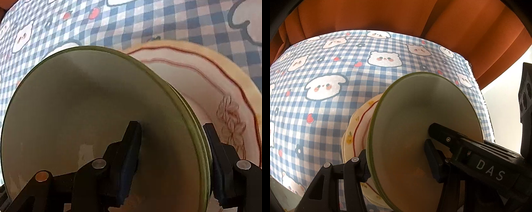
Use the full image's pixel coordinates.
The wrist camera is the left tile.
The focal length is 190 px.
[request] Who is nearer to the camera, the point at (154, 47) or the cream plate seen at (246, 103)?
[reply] cream plate seen at (246, 103)
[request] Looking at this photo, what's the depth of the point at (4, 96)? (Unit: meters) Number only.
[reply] 0.423
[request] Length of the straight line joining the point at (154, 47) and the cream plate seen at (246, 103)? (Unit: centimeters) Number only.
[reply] 9.1
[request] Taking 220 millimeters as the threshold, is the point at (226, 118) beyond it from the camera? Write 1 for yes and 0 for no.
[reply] 0
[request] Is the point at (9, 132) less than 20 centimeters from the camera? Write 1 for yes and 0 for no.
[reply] 1
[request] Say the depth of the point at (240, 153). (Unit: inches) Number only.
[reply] 4.7
